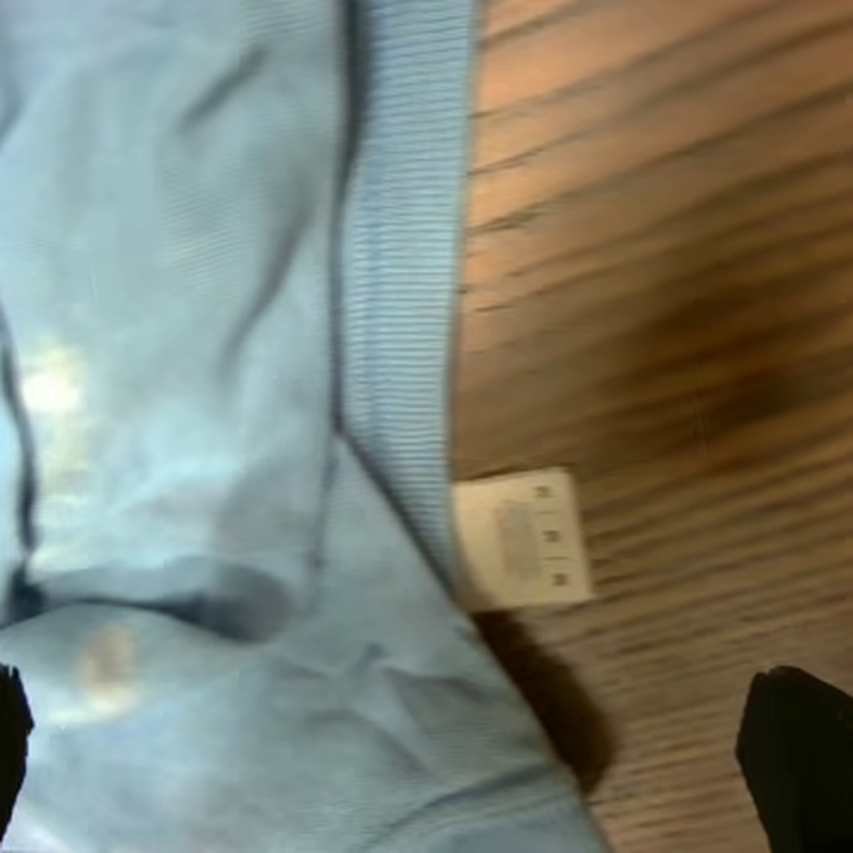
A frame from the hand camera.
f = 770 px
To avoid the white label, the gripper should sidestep left.
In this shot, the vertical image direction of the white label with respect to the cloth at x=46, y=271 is down.
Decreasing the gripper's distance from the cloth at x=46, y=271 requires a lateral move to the left.
